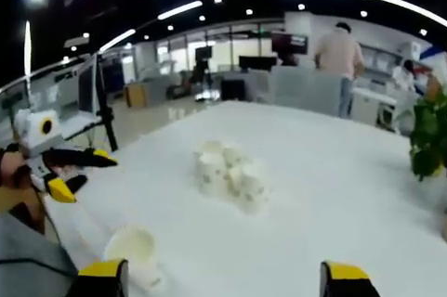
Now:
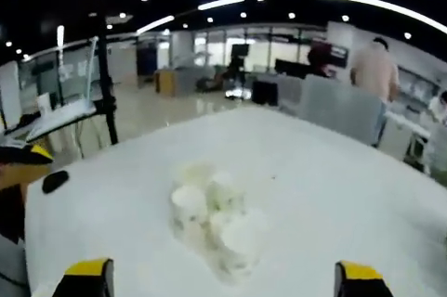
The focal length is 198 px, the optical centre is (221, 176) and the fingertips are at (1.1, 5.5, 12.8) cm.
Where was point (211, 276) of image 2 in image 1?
[238, 210]
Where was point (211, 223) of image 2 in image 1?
[230, 175]
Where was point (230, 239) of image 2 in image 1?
[250, 171]
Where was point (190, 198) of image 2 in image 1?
[213, 158]
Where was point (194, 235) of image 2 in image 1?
[220, 185]
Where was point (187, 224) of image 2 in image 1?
[214, 177]
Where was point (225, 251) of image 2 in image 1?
[247, 181]
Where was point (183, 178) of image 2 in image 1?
[201, 149]
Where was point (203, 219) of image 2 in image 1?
[225, 173]
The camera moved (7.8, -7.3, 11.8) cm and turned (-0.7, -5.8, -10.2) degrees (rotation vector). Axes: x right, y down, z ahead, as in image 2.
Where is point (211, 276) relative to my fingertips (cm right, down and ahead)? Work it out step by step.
In image 1: (238, 210)
Lens distortion: too large to triangulate
Depth ≈ 26.5 cm
Right of the camera ≈ -1.6 cm
Down from the camera ≈ 14.6 cm
From the fingertips = (right, down, depth) - fingertips = (-1.6, 14.6, 26.5) - (1.1, 5.5, 12.8) = (-2.7, 9.1, 13.7) cm
Between the fingers? no
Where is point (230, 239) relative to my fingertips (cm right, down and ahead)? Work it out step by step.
In image 1: (250, 171)
Lens distortion: small
With the camera's turn undone = (250, 171) rotated by (0.7, 5.8, 10.2) degrees = (271, 176)
Shift in y = 176 - 239 = -63 px
Pixels from centre = 176 - 176 = 0 px
Depth = (focal length · move down - pixels from centre · move ahead) / shift = (198 · (-7.3) - 0 · 11.8) / (-63) = (-1445.4 - 0) / (-63) = -1445.4 / (-63) = 22.9 cm
Right of the camera ≈ 1.0 cm
Down from the camera ≈ 7.6 cm
From the fingertips = (right, down, depth) - fingertips = (1.0, 7.6, 22.9) - (1.1, 5.5, 12.8) = (-0.1, 2.1, 10.1) cm
Between the fingers? no
